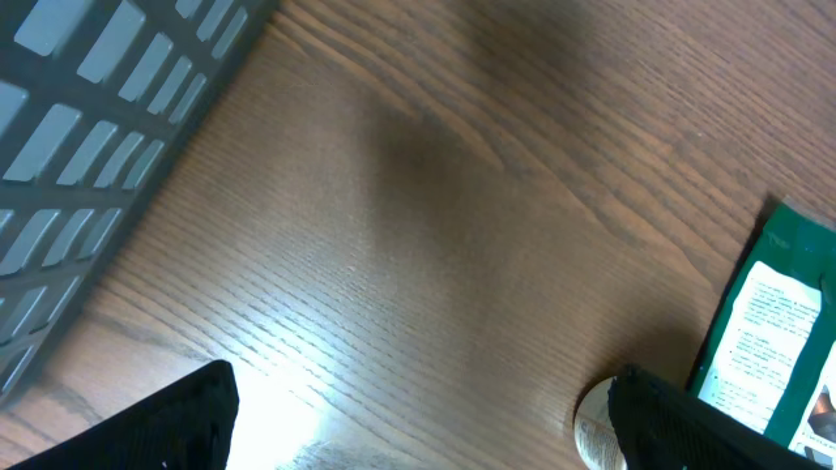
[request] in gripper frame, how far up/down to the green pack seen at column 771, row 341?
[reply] down 4.2 inches
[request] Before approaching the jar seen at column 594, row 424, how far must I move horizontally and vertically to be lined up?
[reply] right 4.1 inches and down 5.5 inches
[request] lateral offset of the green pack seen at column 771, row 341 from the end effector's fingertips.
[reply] right 8.8 inches
